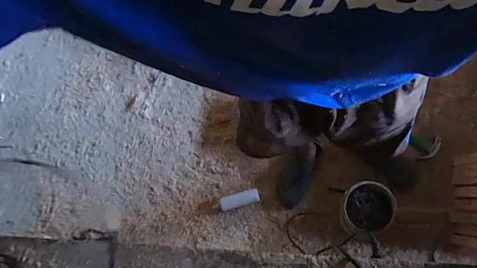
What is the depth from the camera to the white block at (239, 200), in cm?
143.9
